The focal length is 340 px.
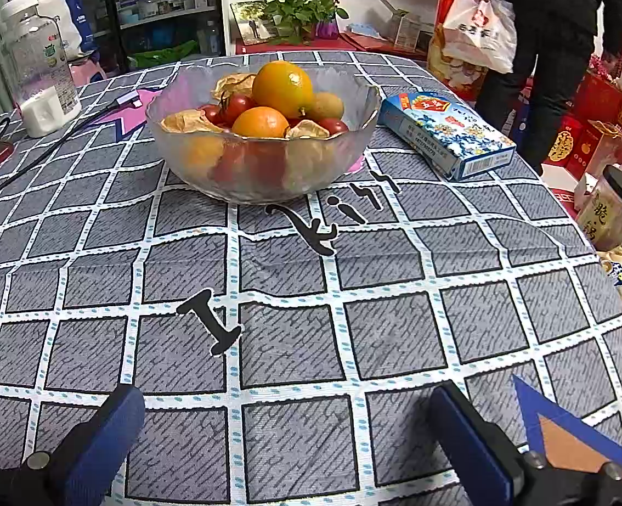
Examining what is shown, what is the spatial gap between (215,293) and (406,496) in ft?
0.347

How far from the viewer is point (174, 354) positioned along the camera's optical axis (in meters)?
0.114

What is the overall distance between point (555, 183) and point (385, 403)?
173.5cm

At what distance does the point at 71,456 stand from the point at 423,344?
0.122 m

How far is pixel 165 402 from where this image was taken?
0.101 metres

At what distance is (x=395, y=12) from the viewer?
139.8 cm

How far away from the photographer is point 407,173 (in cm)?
19.7

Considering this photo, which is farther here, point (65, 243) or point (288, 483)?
point (65, 243)

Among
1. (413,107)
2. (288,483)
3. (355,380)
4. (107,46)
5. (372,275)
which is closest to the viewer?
(288,483)

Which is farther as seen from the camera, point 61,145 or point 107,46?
point 107,46

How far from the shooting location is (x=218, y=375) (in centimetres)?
11.0

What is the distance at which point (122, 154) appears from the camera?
0.695 feet

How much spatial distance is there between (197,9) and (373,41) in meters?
0.857

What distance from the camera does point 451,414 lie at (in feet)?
0.290

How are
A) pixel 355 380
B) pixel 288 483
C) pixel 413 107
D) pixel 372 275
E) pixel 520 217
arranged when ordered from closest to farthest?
pixel 288 483 → pixel 355 380 → pixel 372 275 → pixel 520 217 → pixel 413 107

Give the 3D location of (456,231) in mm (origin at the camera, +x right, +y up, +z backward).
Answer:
(75, 13, -164)

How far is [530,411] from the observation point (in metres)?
0.101

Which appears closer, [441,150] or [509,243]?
[509,243]

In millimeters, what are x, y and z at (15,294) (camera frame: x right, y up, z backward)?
(-154, -17, -126)

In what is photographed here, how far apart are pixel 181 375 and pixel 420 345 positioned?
9.0 centimetres

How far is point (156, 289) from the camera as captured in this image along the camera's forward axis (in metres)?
0.134

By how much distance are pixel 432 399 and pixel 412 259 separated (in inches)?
2.63

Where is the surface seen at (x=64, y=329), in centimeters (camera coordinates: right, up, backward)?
(-10.7, -3.1, -11.6)
